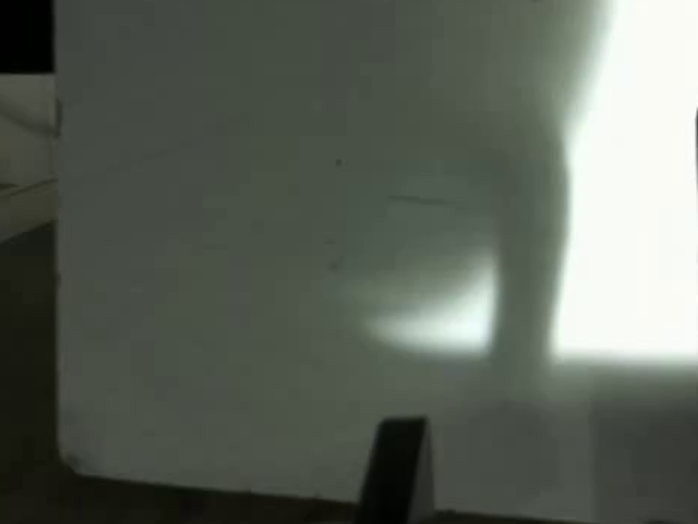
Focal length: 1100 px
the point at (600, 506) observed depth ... 241 millimetres
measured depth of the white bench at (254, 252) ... 267 millimetres
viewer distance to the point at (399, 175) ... 255 millimetres
